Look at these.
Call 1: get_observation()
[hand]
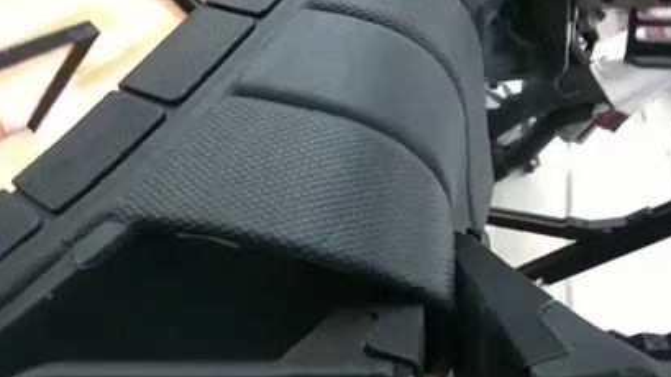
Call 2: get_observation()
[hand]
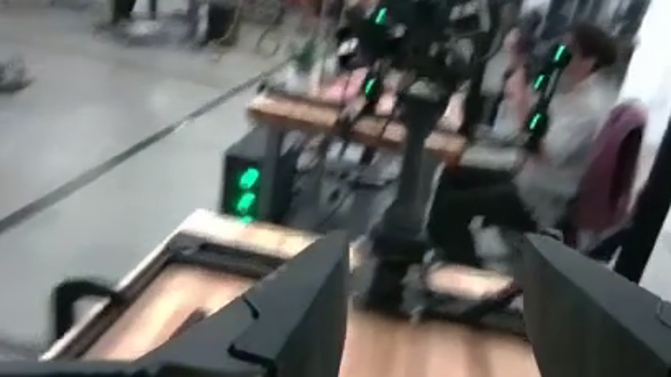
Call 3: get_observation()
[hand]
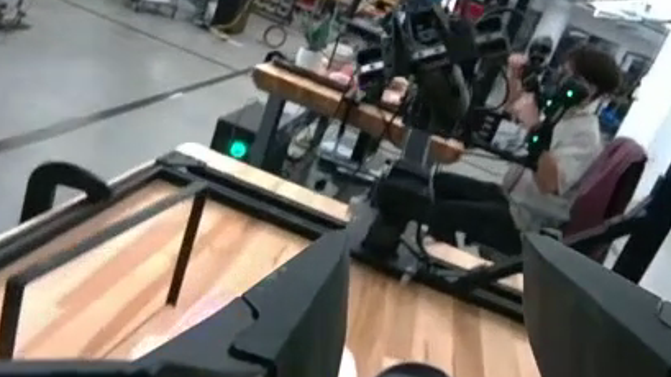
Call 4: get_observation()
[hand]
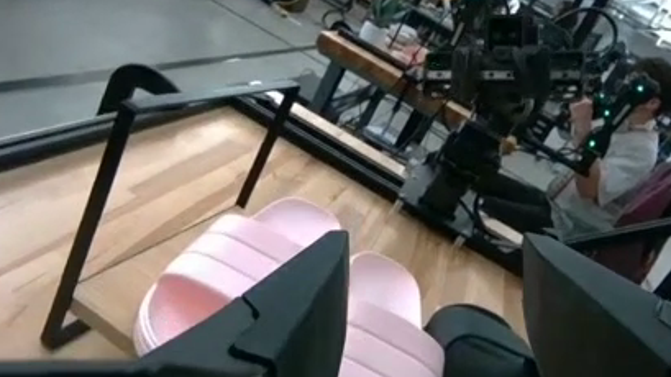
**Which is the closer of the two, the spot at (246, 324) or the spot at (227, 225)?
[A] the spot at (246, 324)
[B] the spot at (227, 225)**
[A] the spot at (246, 324)

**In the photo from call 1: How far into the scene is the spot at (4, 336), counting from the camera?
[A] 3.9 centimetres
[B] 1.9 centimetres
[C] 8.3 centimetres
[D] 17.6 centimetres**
[C] 8.3 centimetres

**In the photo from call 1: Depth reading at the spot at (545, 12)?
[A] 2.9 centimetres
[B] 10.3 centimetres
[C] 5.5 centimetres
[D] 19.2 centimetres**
[D] 19.2 centimetres

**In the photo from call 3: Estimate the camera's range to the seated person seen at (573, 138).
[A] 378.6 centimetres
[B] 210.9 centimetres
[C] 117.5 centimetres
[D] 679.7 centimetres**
[B] 210.9 centimetres

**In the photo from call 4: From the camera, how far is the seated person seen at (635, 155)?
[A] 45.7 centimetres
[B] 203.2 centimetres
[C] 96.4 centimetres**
[B] 203.2 centimetres

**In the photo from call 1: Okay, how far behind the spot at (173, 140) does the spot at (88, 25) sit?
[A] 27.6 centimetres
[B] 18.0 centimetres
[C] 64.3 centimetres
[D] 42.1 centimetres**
[A] 27.6 centimetres

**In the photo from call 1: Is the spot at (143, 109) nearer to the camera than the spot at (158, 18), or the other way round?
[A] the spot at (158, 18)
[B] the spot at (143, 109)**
[B] the spot at (143, 109)

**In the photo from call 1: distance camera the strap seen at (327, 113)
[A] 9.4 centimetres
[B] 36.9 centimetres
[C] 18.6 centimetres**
[A] 9.4 centimetres

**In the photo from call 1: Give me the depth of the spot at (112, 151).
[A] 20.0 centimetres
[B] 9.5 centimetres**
[B] 9.5 centimetres

